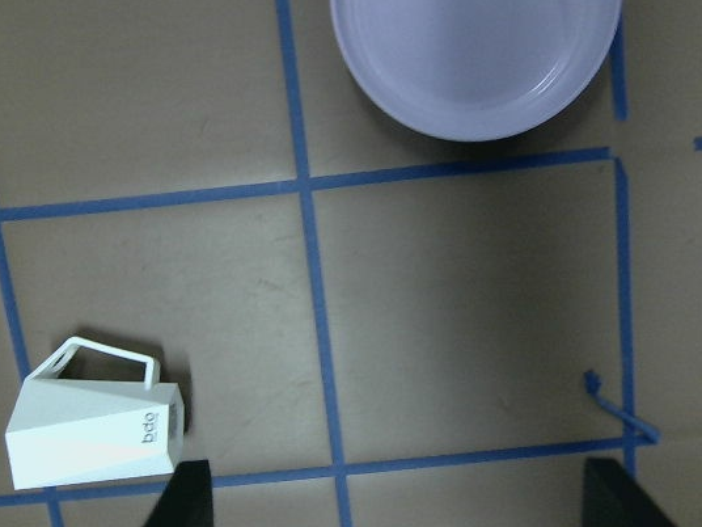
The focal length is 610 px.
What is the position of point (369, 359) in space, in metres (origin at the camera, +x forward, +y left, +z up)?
(0.486, -0.015, -0.077)

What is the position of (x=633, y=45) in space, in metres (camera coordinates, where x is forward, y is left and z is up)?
(0.437, -0.207, 0.160)

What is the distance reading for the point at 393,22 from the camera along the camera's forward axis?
42.9 centimetres

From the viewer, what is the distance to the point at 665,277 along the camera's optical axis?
1.559 feet

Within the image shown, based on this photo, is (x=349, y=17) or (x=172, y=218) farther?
(x=172, y=218)

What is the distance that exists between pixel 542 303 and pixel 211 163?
10.95 inches

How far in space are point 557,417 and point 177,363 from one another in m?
0.31

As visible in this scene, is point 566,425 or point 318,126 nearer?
point 318,126

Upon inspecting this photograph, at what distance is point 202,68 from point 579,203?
0.30m

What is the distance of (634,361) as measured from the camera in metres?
0.49

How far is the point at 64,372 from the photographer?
0.48m

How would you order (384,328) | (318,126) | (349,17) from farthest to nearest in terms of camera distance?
(384,328), (318,126), (349,17)

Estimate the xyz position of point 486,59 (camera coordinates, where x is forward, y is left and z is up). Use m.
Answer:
(0.436, -0.099, 0.148)

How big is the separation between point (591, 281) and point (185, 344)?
0.32m

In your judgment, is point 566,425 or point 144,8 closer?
point 144,8

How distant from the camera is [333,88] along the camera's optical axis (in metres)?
0.44

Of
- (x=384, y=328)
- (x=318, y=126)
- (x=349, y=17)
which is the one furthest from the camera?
(x=384, y=328)

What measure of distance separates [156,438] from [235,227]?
160 millimetres

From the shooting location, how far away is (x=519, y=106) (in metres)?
0.44

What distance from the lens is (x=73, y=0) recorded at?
1.392 feet

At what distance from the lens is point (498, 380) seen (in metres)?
0.49

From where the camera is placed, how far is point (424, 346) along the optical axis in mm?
484

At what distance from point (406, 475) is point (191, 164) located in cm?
30.4
